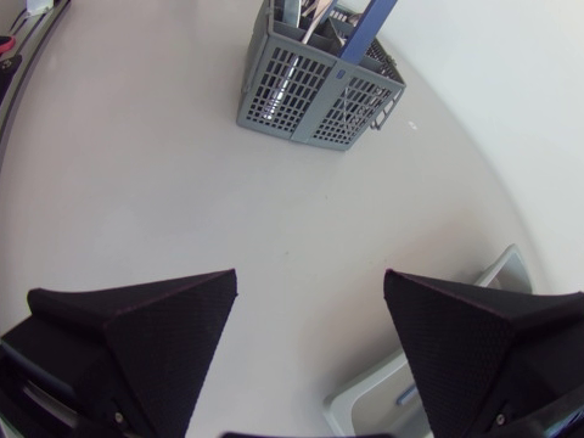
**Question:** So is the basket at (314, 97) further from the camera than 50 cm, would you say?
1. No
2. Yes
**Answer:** 1.

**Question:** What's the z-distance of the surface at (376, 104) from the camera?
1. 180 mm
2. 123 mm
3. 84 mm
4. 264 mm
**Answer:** 4.

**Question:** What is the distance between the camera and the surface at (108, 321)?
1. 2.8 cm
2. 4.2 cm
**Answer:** 2.

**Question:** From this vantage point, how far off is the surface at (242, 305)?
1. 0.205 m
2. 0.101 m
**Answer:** 1.

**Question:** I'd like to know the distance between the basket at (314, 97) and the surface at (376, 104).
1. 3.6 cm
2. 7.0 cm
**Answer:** 2.

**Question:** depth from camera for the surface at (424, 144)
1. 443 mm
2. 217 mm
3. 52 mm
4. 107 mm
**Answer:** 1.

